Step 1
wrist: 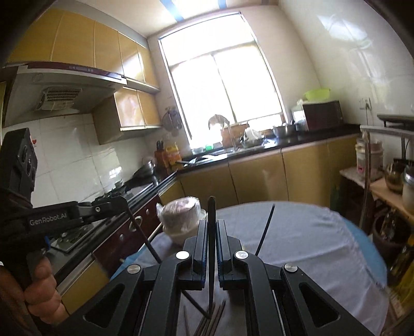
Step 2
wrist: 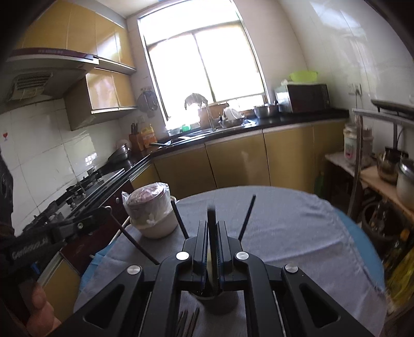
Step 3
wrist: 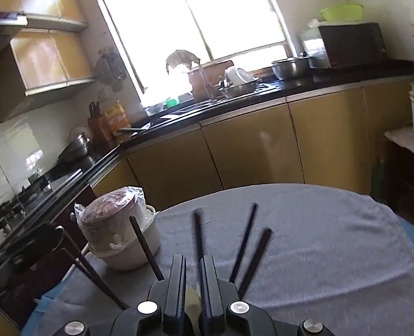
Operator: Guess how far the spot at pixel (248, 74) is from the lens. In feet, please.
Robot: 4.2 feet
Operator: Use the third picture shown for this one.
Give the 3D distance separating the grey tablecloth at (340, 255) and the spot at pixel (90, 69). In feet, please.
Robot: 5.9 feet
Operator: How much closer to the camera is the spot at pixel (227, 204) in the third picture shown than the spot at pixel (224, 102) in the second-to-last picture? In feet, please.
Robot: 2.9 feet
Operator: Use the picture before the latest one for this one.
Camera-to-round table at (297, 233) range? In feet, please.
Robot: 1.2 feet
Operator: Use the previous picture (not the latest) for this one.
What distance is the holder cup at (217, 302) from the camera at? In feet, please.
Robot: 0.7 feet
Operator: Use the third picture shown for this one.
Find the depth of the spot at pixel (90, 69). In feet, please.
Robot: 4.9 feet
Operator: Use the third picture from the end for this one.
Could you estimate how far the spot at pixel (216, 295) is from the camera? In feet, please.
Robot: 1.1 feet
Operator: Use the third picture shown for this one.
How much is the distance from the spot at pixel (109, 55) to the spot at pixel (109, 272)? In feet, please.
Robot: 5.1 feet
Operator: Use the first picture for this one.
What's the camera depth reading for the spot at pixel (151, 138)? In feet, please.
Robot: 5.9 feet
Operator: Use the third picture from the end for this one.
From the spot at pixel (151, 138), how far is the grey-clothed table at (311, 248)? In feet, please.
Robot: 6.3 feet
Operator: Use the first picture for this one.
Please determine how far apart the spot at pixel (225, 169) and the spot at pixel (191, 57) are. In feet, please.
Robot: 4.8 feet
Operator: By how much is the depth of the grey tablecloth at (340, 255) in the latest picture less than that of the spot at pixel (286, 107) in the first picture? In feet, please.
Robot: 3.7 feet
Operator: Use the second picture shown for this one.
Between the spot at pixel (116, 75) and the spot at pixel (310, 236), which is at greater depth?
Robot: the spot at pixel (116, 75)
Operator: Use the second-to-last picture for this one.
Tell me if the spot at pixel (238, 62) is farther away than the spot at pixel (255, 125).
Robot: yes
